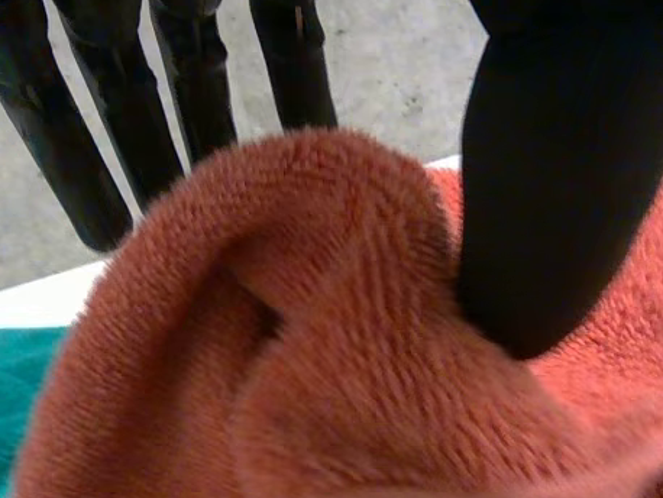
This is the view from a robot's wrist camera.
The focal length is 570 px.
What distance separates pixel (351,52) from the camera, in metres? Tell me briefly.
I'd say 0.653 m.
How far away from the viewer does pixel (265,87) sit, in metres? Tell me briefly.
0.622 m from the camera.
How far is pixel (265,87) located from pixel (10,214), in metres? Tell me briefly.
About 0.294 m, straight-line.
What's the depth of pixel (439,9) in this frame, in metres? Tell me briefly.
About 0.687 m.
